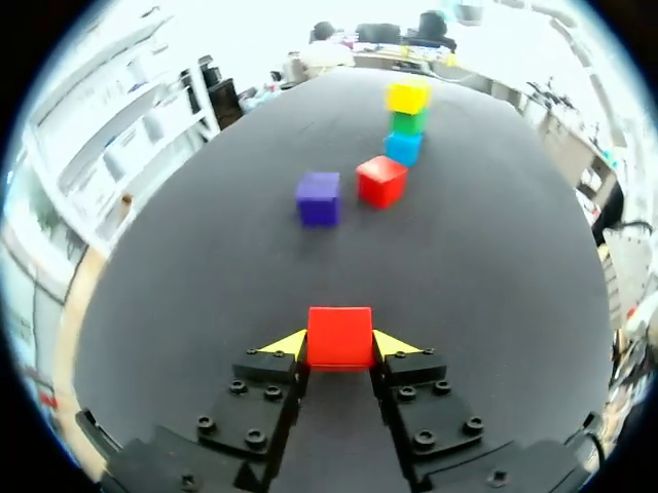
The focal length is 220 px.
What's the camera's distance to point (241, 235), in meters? Point (241, 235) sits about 0.177 m away.
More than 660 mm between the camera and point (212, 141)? No
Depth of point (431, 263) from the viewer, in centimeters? I'd say 15.2 cm.
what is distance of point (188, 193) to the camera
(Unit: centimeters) Maybe 22.2 cm.
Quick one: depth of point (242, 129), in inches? It's 12.2 in away.
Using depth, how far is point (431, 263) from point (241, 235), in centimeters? Around 15.9 cm, point to point.
